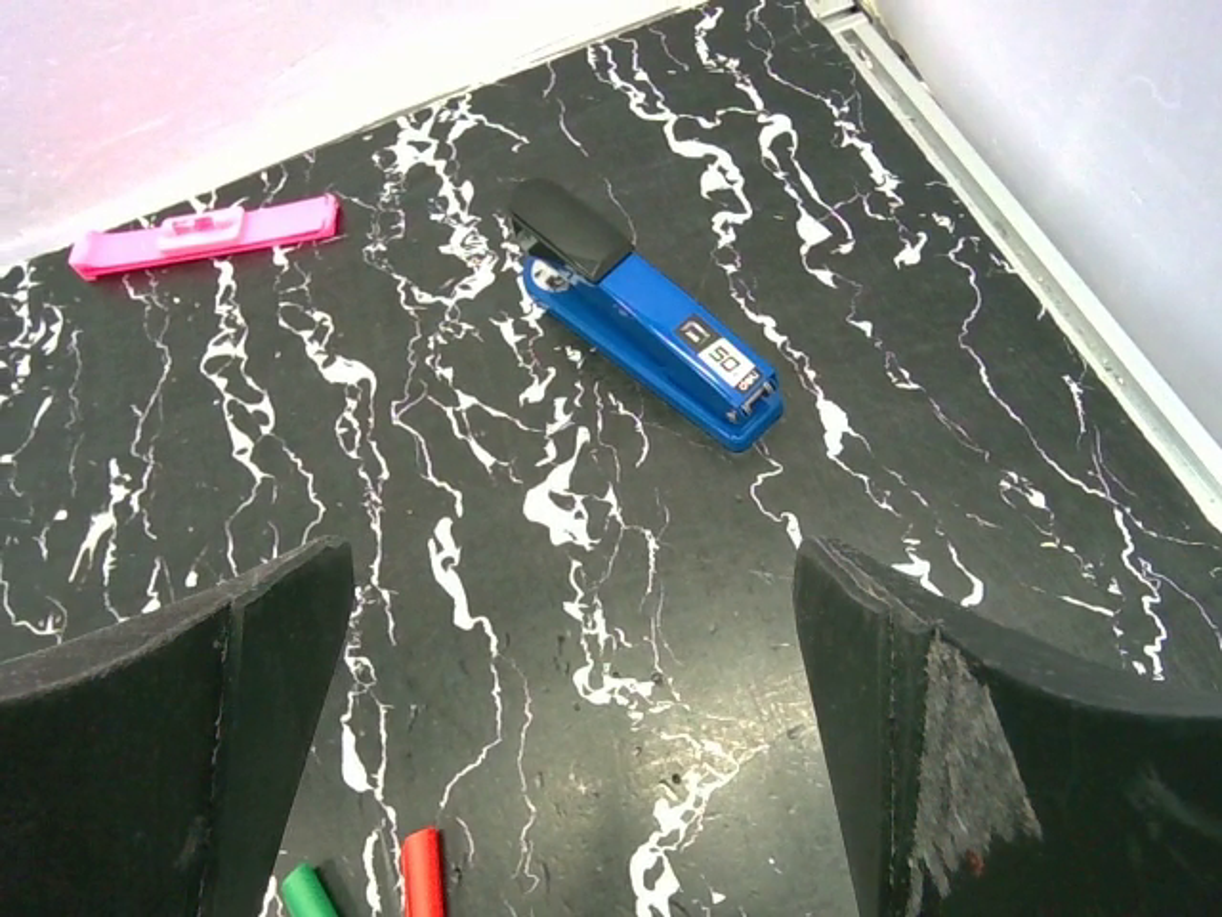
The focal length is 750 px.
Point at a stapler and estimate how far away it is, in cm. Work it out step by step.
Pixel: (650, 316)
Opposite edges: (509, 212), (773, 423)
Apparent span = sqrt((773 - 509)^2 + (423 - 212)^2) = 338 px
Real span: about 14.9 cm
Distance = focal length * real span / apparent span = 750 * 14.9 / 338 = 33.1 cm
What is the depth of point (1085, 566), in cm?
28.3
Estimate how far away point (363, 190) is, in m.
0.438
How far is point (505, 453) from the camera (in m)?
0.346
